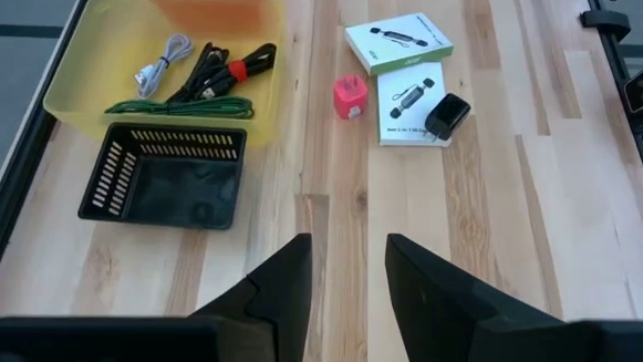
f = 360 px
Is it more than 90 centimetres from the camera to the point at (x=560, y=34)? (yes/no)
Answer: no
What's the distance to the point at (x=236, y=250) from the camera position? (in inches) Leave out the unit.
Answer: 15.1
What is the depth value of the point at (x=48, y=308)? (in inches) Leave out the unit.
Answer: 14.2
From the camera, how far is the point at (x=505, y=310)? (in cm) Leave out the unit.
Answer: 6.1
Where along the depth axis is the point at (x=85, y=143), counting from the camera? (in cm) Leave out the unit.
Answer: 44.2
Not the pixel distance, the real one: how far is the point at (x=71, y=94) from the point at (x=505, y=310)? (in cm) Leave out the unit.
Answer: 50.4
